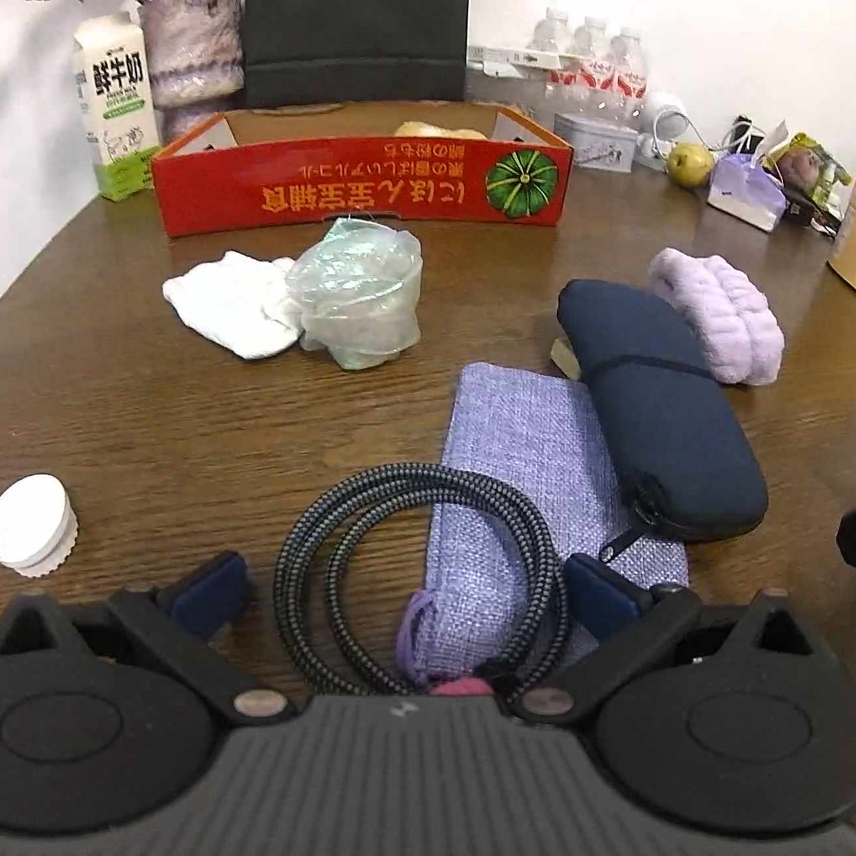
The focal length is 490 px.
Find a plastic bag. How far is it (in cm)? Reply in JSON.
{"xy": [355, 284], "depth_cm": 19.8}
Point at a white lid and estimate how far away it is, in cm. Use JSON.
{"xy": [29, 518], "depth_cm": 14.3}
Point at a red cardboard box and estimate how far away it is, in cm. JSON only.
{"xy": [293, 164], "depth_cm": 31.3}
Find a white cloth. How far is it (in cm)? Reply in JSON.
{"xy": [234, 301], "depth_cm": 24.7}
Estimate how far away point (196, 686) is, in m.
0.062
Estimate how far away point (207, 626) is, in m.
0.110
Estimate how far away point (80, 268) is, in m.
0.324
